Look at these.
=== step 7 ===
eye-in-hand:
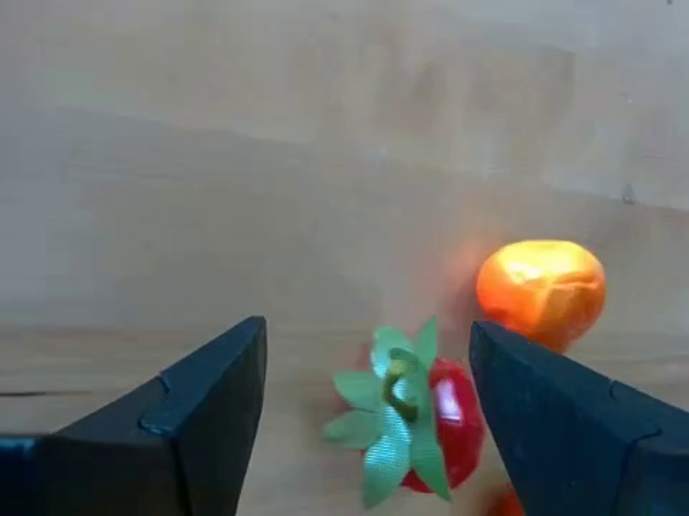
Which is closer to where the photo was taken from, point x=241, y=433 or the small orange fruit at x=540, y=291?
Point x=241, y=433, it seems.
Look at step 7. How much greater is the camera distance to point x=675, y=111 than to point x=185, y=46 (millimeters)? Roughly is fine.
By about 72 mm.
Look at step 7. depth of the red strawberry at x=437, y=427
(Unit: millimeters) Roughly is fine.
It's 108 mm away.
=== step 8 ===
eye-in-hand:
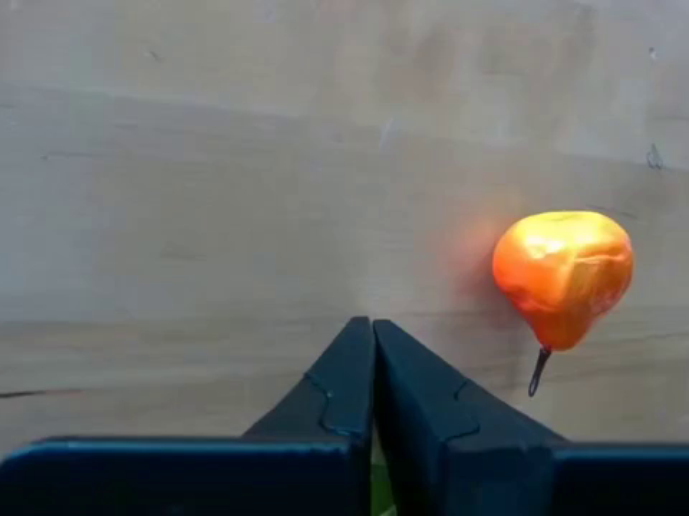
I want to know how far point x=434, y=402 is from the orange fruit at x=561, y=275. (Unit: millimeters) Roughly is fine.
Roughly 60 mm.
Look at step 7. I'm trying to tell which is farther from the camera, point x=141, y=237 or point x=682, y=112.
Point x=682, y=112 sits farther back.
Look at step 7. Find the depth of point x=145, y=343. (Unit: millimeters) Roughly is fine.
I'd estimate 104 mm.
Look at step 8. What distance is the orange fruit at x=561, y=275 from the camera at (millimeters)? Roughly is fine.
Depth: 110 mm.
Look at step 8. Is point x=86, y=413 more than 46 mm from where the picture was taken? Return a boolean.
true
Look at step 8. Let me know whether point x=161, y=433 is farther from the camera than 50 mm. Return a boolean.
true
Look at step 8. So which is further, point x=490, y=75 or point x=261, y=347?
It would be point x=490, y=75.
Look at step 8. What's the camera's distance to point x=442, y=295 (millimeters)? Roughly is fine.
Around 128 mm.
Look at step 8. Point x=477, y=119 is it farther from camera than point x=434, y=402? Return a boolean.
true
